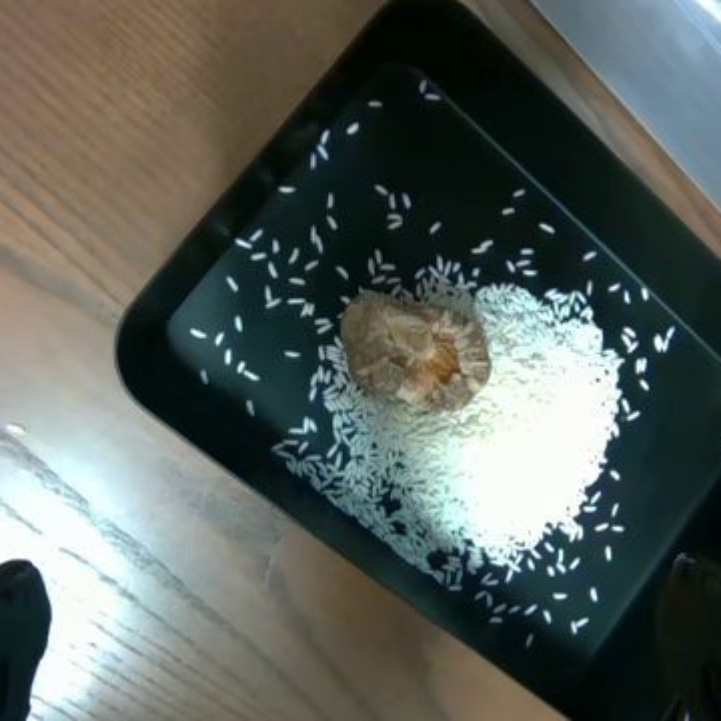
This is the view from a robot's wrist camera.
(1) Hey, is the shallow black tray seen at 181,301 within 0.39 m of your fingertips right now? (yes/no)
Solution: Yes
